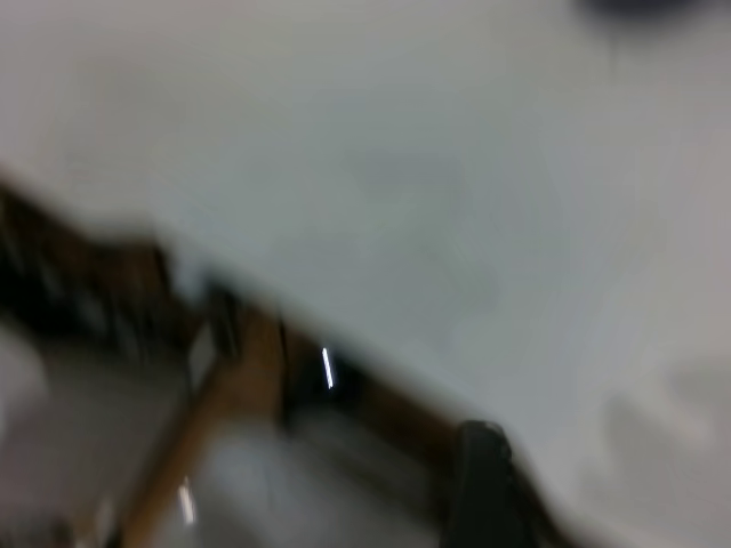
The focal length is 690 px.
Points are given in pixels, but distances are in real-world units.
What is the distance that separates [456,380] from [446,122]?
155mm

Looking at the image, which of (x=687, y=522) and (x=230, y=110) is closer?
(x=687, y=522)

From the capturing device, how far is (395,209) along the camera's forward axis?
427mm

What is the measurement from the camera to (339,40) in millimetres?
439

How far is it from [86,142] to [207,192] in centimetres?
10.3

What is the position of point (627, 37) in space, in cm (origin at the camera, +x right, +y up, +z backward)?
(14.9, 13.5, -38.9)

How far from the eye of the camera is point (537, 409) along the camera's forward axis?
38.9 centimetres

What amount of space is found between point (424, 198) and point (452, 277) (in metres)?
0.052

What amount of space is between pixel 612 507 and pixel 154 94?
38.4 centimetres

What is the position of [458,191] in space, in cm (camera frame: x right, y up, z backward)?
(5.9, 5.3, -41.5)

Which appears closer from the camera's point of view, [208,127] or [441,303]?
[441,303]

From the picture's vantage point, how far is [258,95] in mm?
454

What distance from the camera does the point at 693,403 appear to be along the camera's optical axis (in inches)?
14.19

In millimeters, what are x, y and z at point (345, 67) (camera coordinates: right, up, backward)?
(-9, 133, -437)

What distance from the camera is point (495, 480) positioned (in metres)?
0.103

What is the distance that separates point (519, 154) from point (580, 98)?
4.5cm

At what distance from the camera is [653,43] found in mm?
383

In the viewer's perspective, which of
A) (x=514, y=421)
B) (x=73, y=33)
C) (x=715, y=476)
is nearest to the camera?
(x=715, y=476)

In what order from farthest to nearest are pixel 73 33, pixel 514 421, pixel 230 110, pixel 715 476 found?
pixel 73 33
pixel 230 110
pixel 514 421
pixel 715 476

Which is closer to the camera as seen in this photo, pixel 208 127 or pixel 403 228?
pixel 403 228

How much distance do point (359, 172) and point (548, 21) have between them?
0.141 metres

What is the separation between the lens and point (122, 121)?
0.485m

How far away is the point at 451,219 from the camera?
41.5 cm
